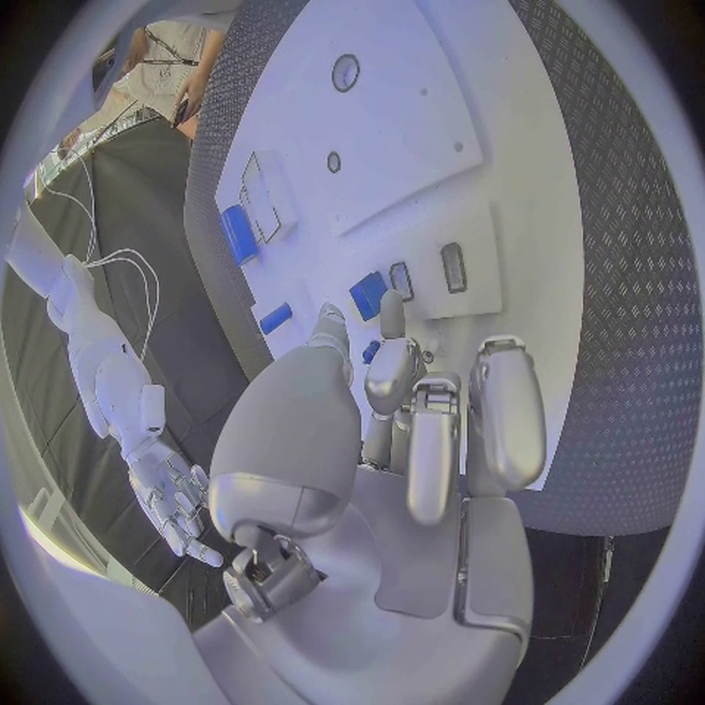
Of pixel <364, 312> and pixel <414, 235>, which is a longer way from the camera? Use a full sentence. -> Comparing pixel <414, 235> and pixel <364, 312>, the more distant object is pixel <364, 312>.
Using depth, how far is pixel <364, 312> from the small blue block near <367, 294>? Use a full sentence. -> The segment joining pixel <364, 312> and the small blue block near <367, 294> has a length of 10 mm.
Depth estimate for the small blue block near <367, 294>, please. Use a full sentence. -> Seen from the camera, the small blue block near <367, 294> lies at a depth of 129 mm.
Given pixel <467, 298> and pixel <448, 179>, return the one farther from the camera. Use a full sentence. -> Seen from the camera, of pixel <467, 298> and pixel <448, 179> the further one is pixel <467, 298>.
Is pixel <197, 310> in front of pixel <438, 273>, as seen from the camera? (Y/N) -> N
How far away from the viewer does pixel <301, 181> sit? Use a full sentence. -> The image puts pixel <301, 181> at a depth of 140 mm.
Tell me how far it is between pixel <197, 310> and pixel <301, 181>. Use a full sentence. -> As the crow flies, pixel <197, 310> to pixel <301, 181> is 979 mm.
